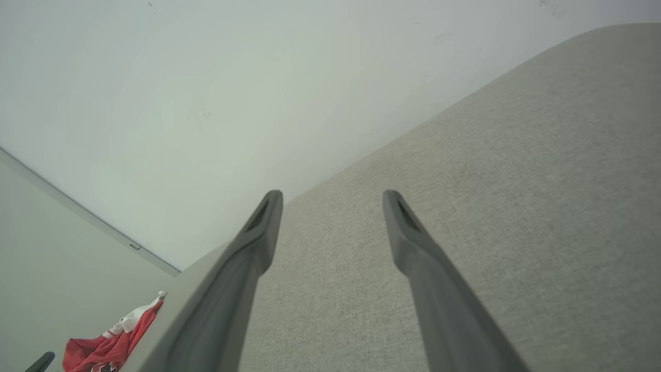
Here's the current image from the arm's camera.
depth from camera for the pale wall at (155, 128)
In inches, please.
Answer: 27.5 inches
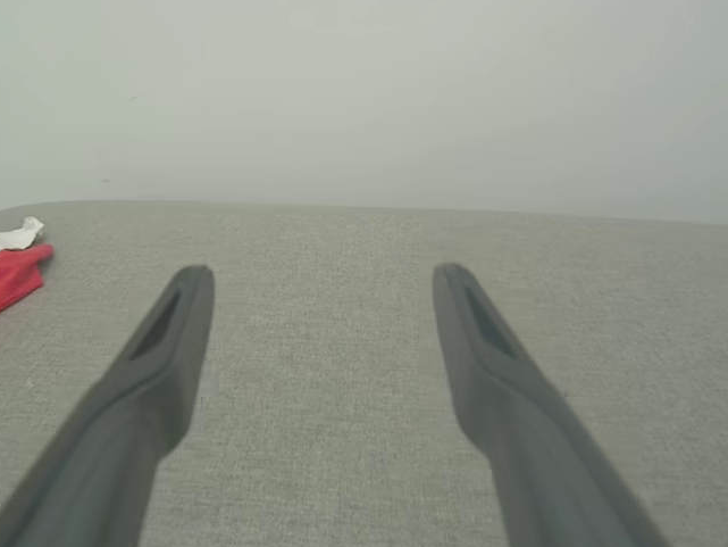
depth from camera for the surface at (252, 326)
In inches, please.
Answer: 13.2 inches
